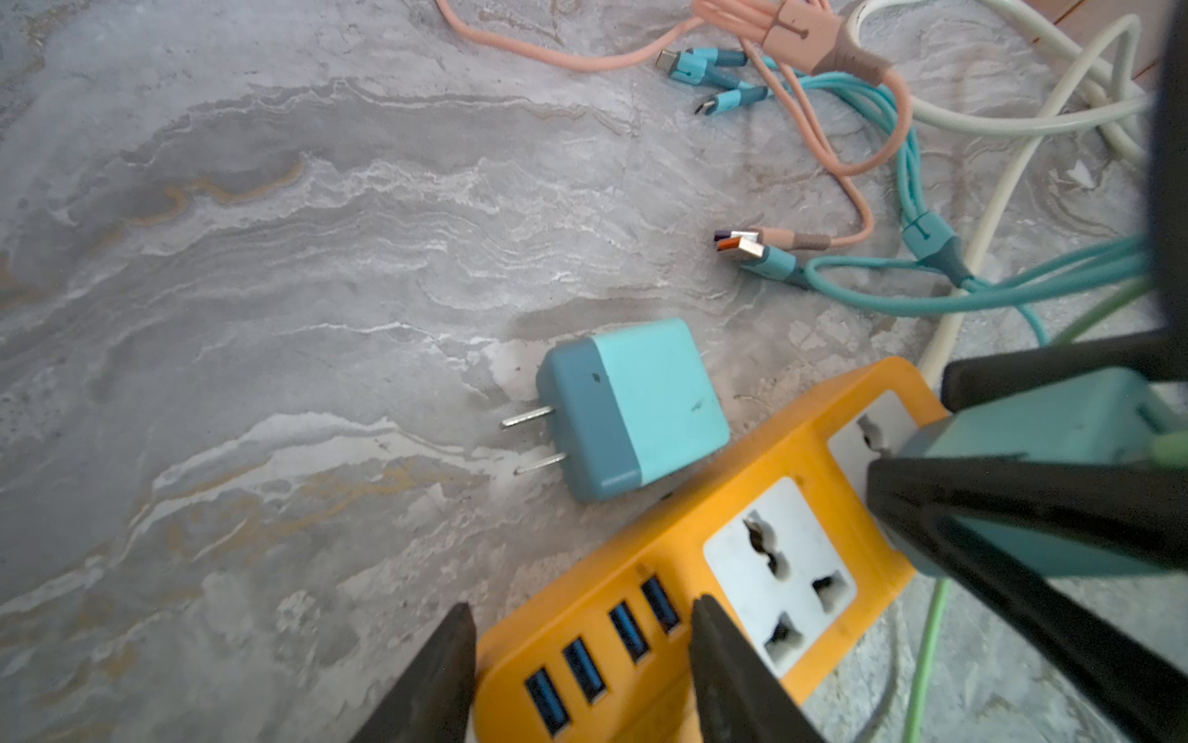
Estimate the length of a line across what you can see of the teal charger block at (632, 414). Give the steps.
Real size ≈ 3.9 cm
Edges: (603, 334), (656, 479)
Apparent size = √((656 − 603)² + (479 − 334)²) = 154 px
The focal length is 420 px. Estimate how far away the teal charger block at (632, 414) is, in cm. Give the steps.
Distance = focal length × real size / apparent size = 420 × 3.9 / 154 = 10.6 cm
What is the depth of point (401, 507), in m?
0.114
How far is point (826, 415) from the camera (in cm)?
12.3
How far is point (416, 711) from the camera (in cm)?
6.3
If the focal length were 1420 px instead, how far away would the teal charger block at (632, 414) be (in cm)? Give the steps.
Distance = focal length × real size / apparent size = 1420 × 3.9 / 154 = 36.0 cm
